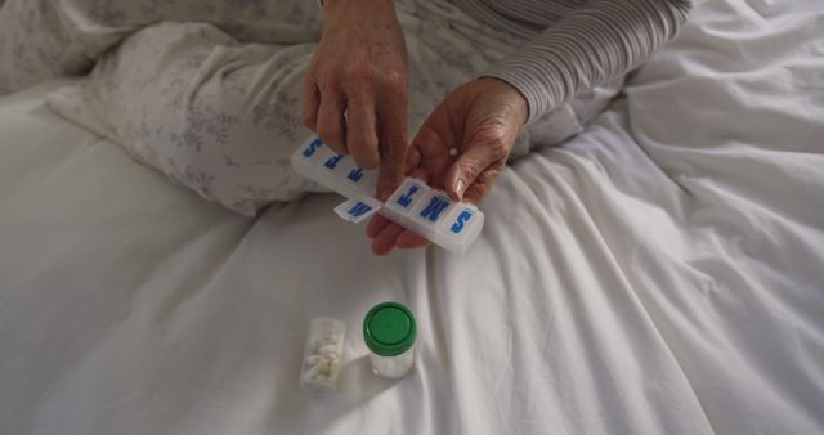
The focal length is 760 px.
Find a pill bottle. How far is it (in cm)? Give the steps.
Location: (390, 339)
Edges: (386, 303), (394, 377)
Size in the image = sqrt((394 - 386)^2 + (377 - 303)^2) = 74 px
Physical size: about 5.4 cm
Distance = focal length * physical size / size in the image = 760 * 5.4 / 74 = 55.5 cm
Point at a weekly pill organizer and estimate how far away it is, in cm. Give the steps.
Location: (398, 205)
Edges: (292, 157), (477, 236)
Size in the image = sqrt((477 - 292)^2 + (236 - 157)^2) = 201 px
Physical size: about 15.1 cm
Distance = focal length * physical size / size in the image = 760 * 15.1 / 201 = 57.1 cm
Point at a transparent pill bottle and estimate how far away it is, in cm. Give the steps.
Location: (322, 355)
Edges: (316, 391), (330, 318)
Size in the image = sqrt((330 - 316)^2 + (391 - 318)^2) = 74 px
Physical size: about 5.5 cm
Distance = focal length * physical size / size in the image = 760 * 5.5 / 74 = 56.5 cm
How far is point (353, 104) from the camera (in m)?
0.541
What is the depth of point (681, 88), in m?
0.721
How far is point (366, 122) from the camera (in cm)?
53.8
